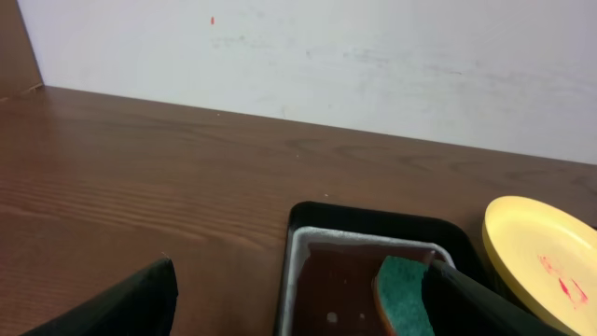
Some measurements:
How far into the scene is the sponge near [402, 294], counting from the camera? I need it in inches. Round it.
The depth is 11 in.

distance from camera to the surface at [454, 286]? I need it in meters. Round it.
0.08 m or so.

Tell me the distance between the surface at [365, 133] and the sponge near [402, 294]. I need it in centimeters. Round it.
roughly 39 cm

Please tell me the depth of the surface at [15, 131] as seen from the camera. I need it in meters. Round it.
It's about 0.45 m away.

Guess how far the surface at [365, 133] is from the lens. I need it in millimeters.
About 614 mm from the camera.

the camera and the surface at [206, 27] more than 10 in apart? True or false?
True.

